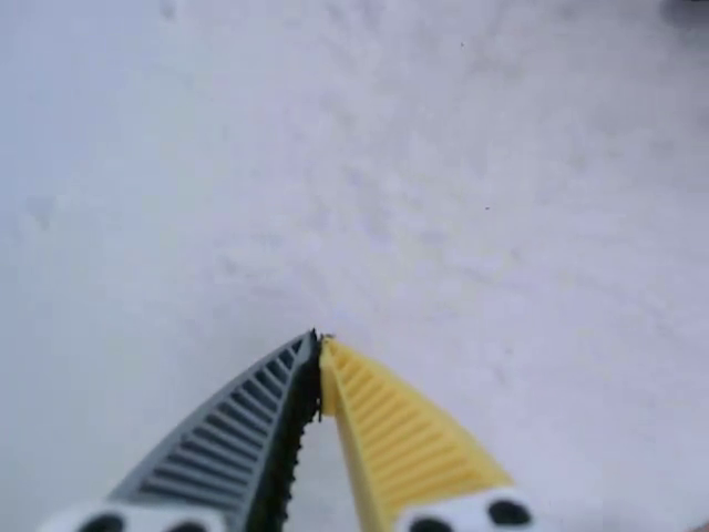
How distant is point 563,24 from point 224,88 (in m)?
0.150

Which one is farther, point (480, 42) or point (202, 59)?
point (202, 59)

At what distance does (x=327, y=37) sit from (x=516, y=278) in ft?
0.421

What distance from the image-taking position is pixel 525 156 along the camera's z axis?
0.179 metres

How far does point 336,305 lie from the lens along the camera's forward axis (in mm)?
213

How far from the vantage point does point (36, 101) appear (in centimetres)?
30.6

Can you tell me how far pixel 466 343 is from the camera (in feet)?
0.619

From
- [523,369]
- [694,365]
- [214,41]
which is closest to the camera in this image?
[694,365]

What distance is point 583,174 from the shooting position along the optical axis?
0.171 meters

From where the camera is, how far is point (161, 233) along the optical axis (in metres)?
0.258

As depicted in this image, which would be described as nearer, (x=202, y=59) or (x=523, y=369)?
(x=523, y=369)

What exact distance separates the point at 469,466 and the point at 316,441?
0.473ft

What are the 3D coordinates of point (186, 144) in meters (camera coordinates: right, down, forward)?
(-0.084, -0.061, 0.250)

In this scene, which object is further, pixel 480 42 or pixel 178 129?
pixel 178 129

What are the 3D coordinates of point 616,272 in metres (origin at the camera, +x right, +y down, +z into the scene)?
(0.087, 0.002, 0.167)

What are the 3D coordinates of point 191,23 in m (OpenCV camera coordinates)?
(-0.081, -0.121, 0.249)

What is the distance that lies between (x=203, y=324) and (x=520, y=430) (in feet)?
0.499

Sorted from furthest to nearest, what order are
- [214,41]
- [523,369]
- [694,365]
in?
[214,41] > [523,369] > [694,365]

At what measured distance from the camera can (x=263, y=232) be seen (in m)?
0.229

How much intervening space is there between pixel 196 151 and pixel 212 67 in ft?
0.134

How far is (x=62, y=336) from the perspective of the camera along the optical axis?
0.293m

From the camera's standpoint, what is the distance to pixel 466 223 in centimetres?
18.8

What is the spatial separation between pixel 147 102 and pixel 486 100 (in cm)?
17.7
